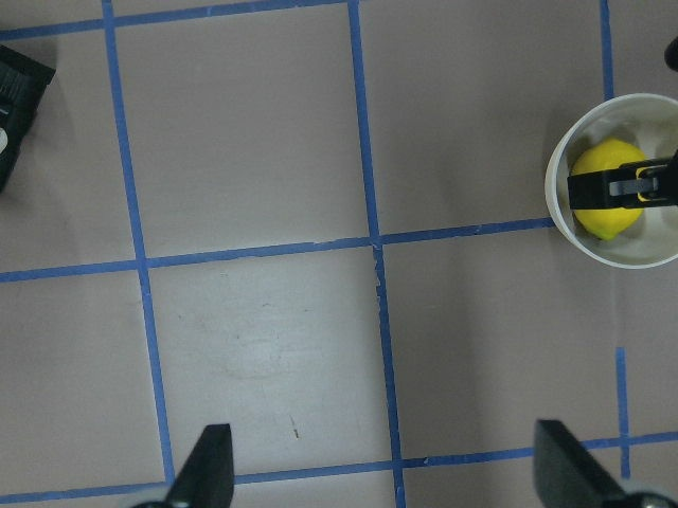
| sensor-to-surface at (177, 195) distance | 49.5 cm |
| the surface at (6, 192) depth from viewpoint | 49.6 cm |
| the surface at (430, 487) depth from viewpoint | 52.3 cm |
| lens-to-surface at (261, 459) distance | 52.1 cm |
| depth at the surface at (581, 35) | 48.1 cm |
